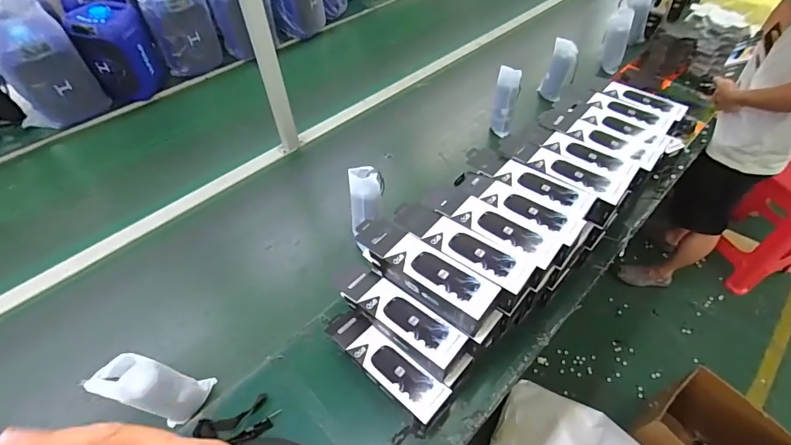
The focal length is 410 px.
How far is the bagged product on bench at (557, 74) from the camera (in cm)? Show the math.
Endpoints: (571, 40), (548, 101)
Actual span ≈ 22.6 cm
Apparent span = √((571 − 548)² + (101 − 40)²) = 65 px
Distance from the camera = focal length × actual span ÷ apparent span = 410 × 22.6 ÷ 65 = 142.6 cm
